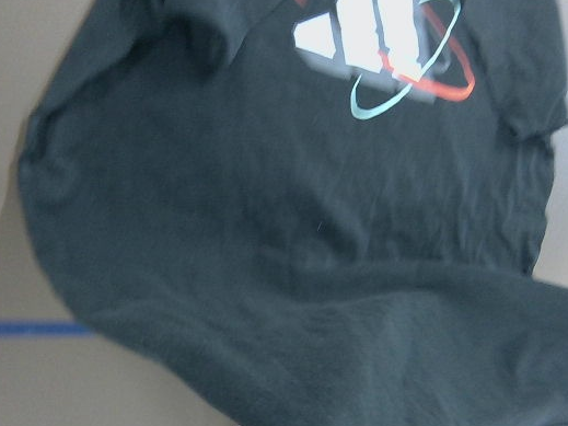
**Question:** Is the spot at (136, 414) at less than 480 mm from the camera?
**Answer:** yes

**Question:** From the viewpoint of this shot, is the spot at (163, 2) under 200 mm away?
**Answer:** no

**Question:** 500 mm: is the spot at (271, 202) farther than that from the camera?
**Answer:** no

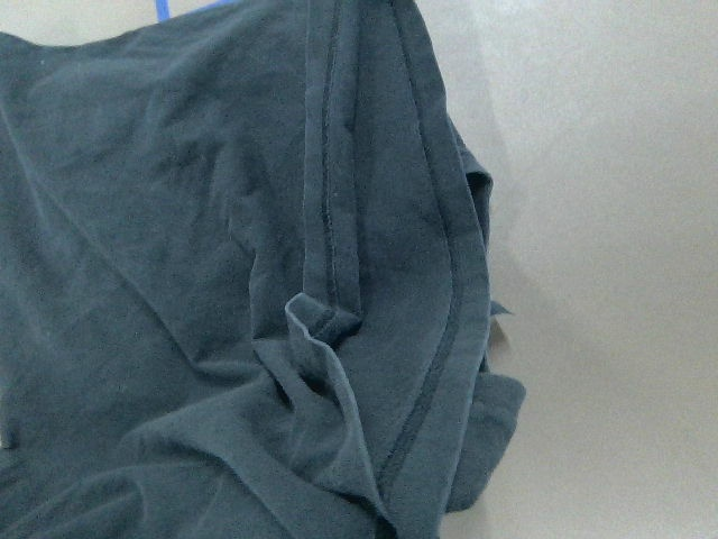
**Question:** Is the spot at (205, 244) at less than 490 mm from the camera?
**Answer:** yes

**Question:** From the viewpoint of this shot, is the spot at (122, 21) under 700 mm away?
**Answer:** yes

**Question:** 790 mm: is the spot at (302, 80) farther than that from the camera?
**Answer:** no

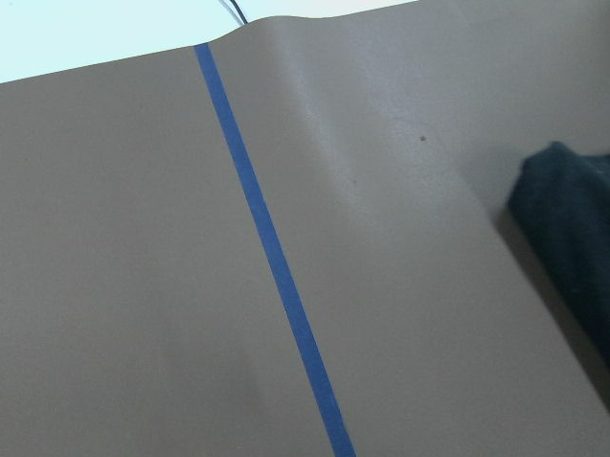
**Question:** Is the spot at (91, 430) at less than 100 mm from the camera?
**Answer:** no

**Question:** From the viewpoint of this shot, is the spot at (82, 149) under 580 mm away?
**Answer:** yes

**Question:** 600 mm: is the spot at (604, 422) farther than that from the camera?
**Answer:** no

